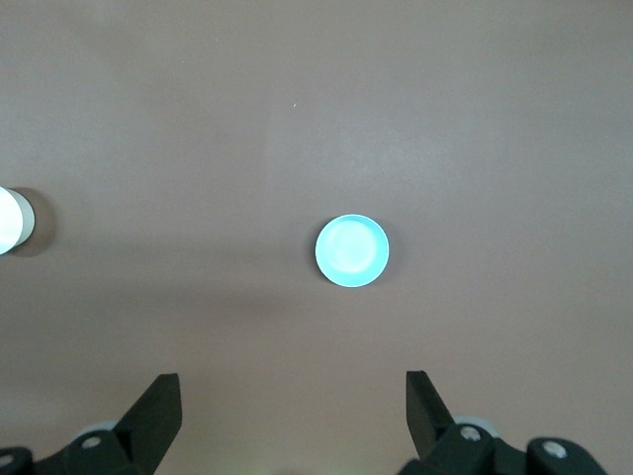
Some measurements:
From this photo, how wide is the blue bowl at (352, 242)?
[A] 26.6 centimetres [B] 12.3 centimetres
[B]
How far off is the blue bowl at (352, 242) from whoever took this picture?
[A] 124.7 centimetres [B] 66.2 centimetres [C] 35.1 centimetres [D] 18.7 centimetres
[B]
